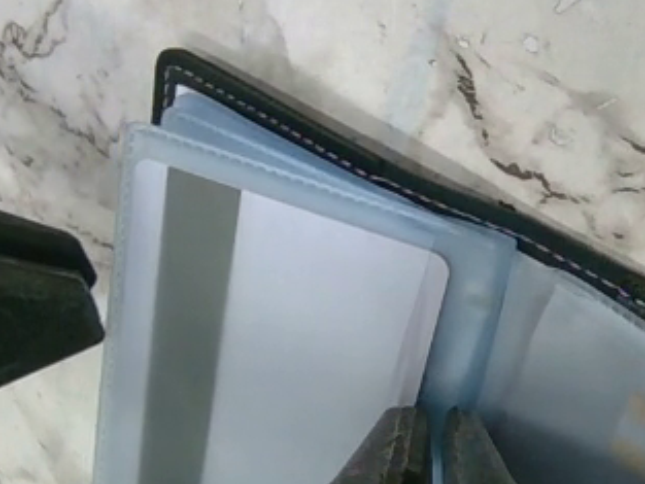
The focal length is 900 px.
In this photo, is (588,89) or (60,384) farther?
(60,384)

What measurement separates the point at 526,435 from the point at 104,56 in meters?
0.125

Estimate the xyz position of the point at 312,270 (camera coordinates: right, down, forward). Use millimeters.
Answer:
(-1, 5, 147)

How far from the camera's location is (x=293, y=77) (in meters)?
0.165

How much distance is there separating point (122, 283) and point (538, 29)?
0.270 ft

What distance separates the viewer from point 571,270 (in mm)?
128

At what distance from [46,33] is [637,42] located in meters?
0.144

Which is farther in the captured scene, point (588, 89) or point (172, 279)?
point (172, 279)

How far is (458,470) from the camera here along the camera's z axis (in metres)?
0.109

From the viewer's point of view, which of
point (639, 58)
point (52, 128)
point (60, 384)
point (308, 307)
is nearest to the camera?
point (639, 58)

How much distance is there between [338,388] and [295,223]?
2.9cm

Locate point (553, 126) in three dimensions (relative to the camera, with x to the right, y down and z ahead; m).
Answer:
(0.034, -0.017, 0.129)

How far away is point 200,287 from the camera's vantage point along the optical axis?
155 mm

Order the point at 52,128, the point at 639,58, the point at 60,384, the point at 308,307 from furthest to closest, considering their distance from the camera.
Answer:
the point at 60,384
the point at 52,128
the point at 308,307
the point at 639,58

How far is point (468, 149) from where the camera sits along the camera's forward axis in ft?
0.461

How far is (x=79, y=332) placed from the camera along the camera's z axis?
0.527ft

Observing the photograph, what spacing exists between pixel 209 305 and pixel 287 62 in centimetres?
4.6

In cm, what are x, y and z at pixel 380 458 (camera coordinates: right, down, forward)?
(0.8, 2.8, 11.5)

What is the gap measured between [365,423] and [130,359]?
0.045 metres

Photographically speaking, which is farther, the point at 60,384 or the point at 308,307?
the point at 60,384

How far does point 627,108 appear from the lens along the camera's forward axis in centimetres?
12.1

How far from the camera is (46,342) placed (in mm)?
159

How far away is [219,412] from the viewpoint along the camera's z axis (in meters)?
0.162
